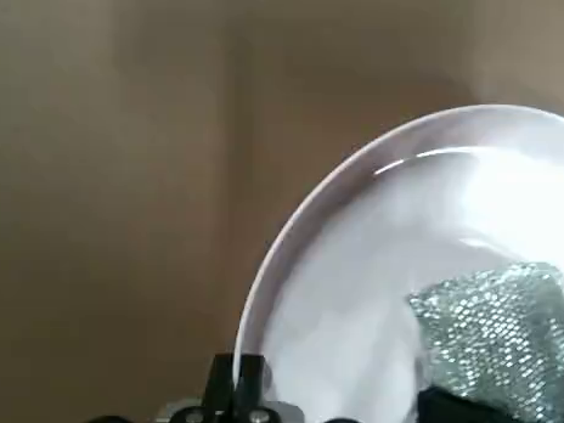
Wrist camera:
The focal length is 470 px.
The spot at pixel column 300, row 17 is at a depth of 15.3 cm.
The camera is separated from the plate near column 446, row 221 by 17.2 cm.
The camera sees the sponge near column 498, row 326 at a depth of 17.6 cm.
